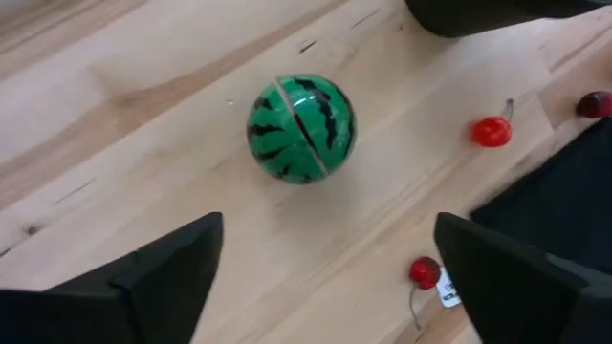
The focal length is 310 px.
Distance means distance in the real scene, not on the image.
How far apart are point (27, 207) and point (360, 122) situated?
211 mm

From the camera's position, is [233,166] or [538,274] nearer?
[538,274]

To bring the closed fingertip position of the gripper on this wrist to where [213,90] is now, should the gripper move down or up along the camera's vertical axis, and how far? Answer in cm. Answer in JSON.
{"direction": "up", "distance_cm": 7.3}

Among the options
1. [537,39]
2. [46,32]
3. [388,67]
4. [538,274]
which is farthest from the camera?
[537,39]

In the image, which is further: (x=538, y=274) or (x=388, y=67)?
(x=388, y=67)

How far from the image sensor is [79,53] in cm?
17.7

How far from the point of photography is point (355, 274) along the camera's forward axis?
0.228 m

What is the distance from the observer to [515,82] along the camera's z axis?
0.256 m

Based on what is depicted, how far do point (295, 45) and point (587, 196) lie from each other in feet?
0.940

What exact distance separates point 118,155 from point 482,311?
197mm

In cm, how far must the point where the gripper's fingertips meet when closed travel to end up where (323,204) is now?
11.0

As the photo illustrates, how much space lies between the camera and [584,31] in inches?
10.74

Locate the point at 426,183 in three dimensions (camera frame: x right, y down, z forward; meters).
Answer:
(0.091, 0.007, 0.240)

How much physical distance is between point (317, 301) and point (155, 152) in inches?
5.87

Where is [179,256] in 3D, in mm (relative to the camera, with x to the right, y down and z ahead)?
(-31, 20, 75)

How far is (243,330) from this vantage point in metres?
0.209

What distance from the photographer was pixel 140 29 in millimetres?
184

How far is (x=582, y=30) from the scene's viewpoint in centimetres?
27.2

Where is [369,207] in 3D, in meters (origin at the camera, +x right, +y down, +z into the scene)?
(0.045, 0.024, 0.228)

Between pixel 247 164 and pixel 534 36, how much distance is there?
0.262m

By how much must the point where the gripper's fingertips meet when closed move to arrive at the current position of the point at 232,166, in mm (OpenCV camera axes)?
(-59, -24, 92)

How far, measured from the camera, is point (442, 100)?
239 millimetres

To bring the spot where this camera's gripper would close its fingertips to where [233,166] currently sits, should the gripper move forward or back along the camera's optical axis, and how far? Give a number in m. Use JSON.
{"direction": "forward", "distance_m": 0.093}

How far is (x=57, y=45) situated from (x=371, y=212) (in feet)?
0.726

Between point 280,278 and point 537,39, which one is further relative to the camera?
point 537,39

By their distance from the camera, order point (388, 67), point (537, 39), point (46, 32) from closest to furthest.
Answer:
1. point (46, 32)
2. point (388, 67)
3. point (537, 39)

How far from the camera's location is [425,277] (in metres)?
0.230
